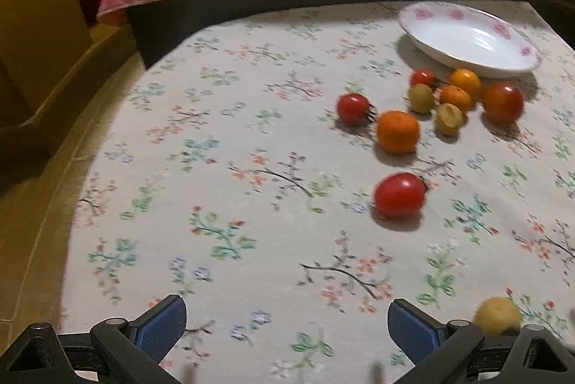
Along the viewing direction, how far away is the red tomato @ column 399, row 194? Close to 8.4 inches.
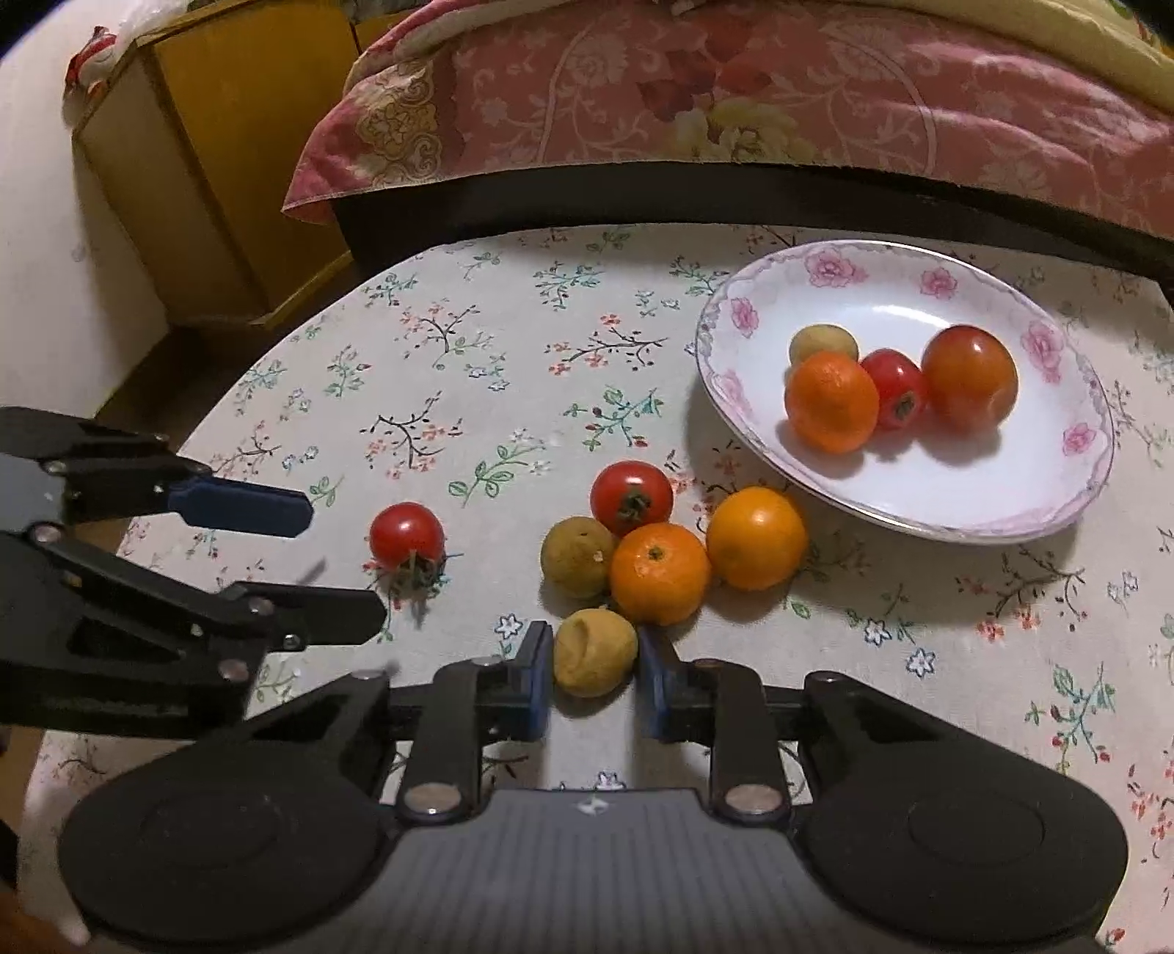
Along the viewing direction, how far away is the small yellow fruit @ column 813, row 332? Close to 7.9 inches.
